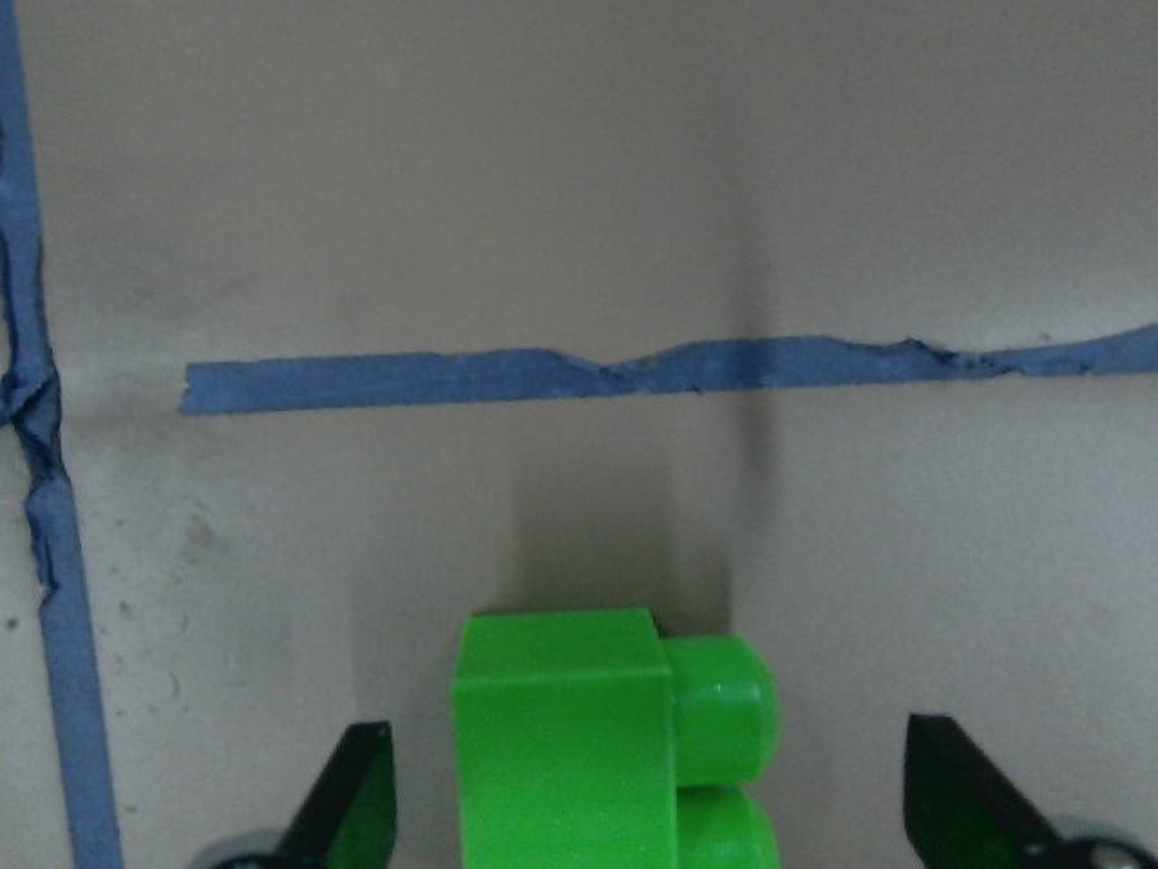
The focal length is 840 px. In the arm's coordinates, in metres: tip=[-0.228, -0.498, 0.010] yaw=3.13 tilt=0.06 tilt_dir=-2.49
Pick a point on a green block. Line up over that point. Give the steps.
Green block: pixel (605, 734)
Spot straight below the gripper: (644, 737)
Offset right in the image ≈ -0.008 m
Offset up in the image ≈ 0.008 m
Image right, in the arm's axes = (cos(yaw), sin(yaw)) = (cos(3.13), sin(3.13)) = (-1.000, 0.012)
Image up, in the arm's axes = (-sin(yaw), cos(yaw)) = (-0.012, -1.000)
Move = offset right × image right + offset up × image up = -0.008 × (-1.000, 0.012) + 0.008 × (-0.012, -1.000) = (0.008, -0.008) m
Goal = tip + move = (-0.228, -0.498) + (0.008, -0.008) = (-0.220, -0.506) m
Length of the move = √(0.008² + (-0.008)²) = 0.011 m
Lined up before moving (within 0.02 m)? 0.011 < 0.02, so yes
